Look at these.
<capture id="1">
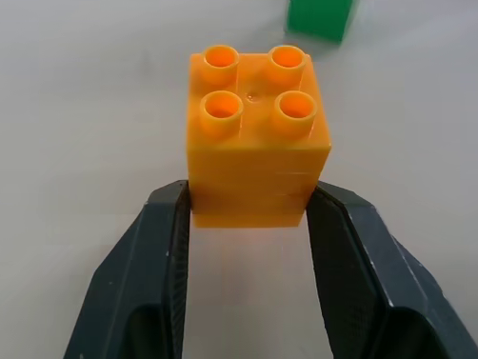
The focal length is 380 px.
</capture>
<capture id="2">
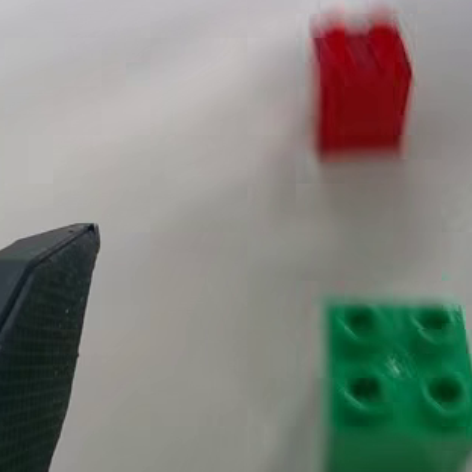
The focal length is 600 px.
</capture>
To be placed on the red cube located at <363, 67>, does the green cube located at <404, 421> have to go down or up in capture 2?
Up
